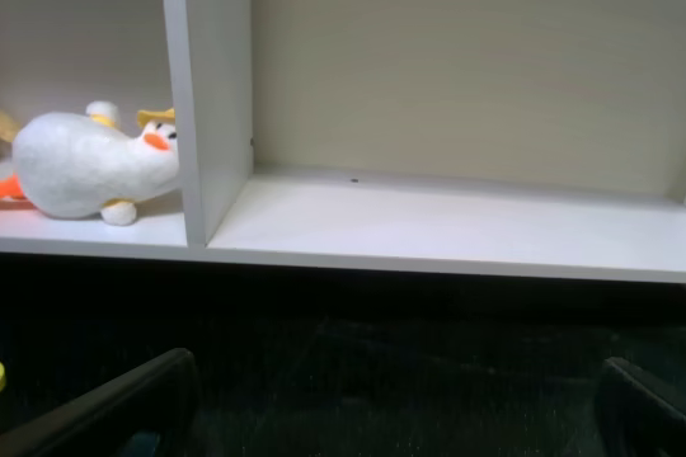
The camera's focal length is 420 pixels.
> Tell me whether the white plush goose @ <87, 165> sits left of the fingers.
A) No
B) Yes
B
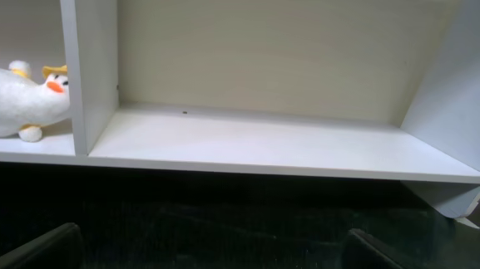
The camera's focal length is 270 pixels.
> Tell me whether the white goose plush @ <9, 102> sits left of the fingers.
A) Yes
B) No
A
